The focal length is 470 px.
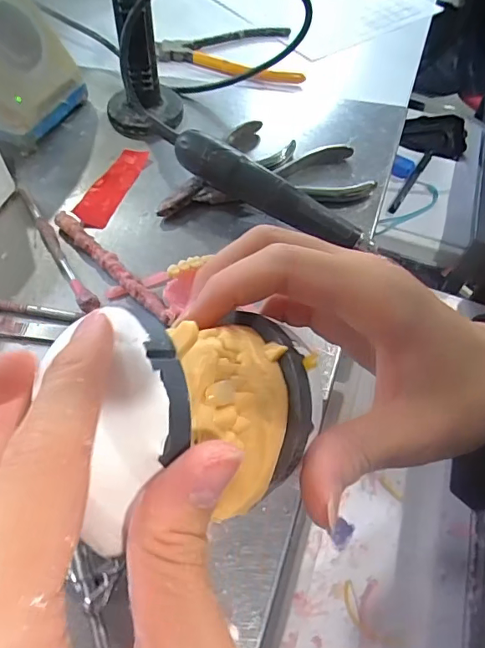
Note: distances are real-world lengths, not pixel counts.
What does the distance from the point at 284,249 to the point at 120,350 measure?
67 mm

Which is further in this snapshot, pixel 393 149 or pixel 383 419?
pixel 393 149

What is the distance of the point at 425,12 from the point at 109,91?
0.37 m

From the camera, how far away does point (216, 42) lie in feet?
1.58

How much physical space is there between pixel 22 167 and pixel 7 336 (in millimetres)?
156

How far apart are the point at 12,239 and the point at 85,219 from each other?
47 mm

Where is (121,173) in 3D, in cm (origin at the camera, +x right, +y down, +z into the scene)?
(-8.9, -11.1, 34.5)

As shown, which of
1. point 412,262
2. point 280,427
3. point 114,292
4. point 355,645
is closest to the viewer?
point 280,427

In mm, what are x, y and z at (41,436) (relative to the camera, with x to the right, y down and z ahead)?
(-39, 22, 92)

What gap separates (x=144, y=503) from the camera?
4.40 inches

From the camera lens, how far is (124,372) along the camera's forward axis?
0.12 m

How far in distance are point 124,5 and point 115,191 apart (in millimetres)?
115

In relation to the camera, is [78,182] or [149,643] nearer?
[149,643]

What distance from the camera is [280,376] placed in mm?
154

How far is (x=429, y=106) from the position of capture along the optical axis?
1.06m

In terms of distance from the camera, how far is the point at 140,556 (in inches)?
4.23

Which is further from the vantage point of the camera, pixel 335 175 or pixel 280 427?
pixel 335 175

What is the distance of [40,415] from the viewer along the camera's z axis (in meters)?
0.10

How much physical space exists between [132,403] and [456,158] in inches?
24.58

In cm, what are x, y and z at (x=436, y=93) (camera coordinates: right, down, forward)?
(43.2, -51.2, 104.0)

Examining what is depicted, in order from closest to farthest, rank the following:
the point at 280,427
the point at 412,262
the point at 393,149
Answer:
the point at 280,427 < the point at 393,149 < the point at 412,262

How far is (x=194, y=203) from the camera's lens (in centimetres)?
32.5

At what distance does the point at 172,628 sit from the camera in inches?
3.88
